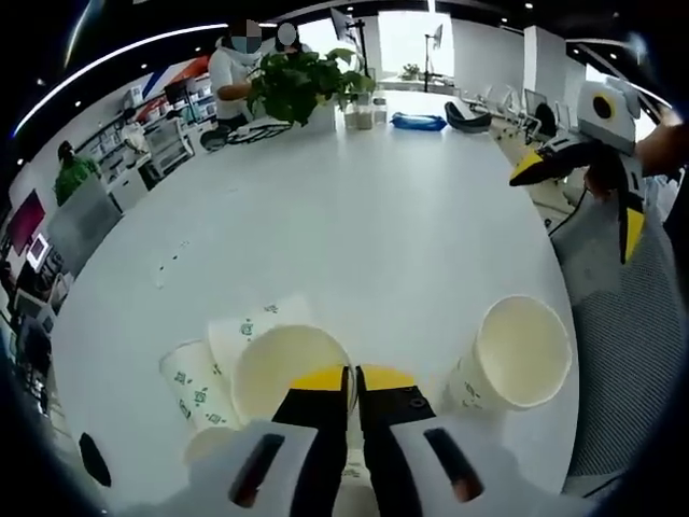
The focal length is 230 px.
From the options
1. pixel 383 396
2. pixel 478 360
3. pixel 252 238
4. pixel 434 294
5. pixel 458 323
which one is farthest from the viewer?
pixel 252 238

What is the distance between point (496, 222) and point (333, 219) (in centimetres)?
25.3

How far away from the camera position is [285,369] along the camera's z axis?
0.379 feet

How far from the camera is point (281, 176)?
45.3 cm

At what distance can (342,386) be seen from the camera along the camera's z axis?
8.5cm

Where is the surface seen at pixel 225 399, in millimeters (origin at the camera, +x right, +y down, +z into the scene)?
(-89, 100, 121)

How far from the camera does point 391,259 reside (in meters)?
0.267

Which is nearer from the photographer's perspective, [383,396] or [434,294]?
[383,396]

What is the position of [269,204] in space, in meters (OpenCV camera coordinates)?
(-0.143, -0.096, 0.379)

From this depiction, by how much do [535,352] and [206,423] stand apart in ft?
0.756

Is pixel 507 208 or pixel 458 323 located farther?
pixel 507 208

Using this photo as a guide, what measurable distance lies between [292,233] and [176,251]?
234 millimetres

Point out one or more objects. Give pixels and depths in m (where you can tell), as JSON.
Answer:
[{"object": "white table", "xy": [355, 215], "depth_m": 0.329}, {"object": "single cup", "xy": [517, 353]}, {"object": "upright cup", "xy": [282, 367], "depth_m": 0.116}]

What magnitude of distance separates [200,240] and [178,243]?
64 mm

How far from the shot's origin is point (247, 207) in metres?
0.383

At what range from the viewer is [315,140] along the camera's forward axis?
59.7 centimetres

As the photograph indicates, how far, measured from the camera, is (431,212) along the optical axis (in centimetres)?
32.1

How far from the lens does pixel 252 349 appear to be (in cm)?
11.5
